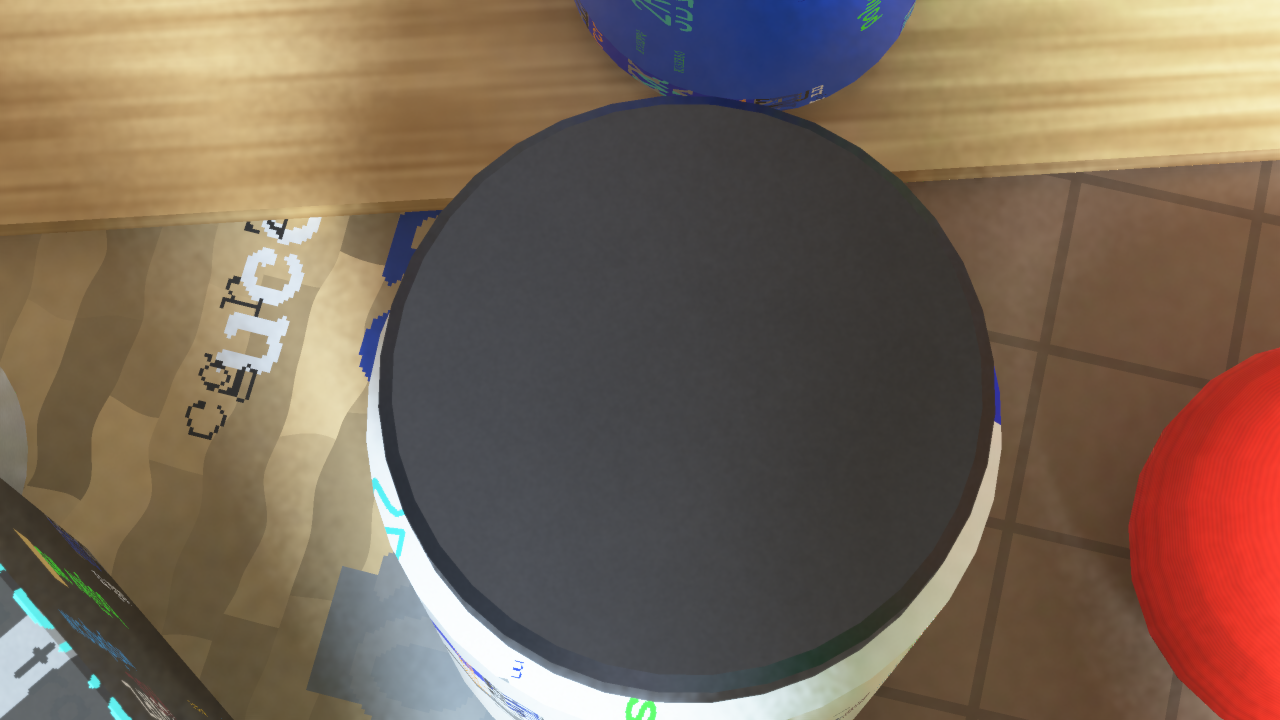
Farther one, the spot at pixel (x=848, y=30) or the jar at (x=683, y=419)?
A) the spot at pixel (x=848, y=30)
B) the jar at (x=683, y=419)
A
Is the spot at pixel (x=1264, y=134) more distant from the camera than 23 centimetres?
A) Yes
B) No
A
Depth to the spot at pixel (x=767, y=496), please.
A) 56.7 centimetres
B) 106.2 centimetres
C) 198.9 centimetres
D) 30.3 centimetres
D
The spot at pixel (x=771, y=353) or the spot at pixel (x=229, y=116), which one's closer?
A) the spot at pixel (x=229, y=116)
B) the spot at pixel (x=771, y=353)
B
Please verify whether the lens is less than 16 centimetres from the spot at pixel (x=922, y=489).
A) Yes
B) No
B
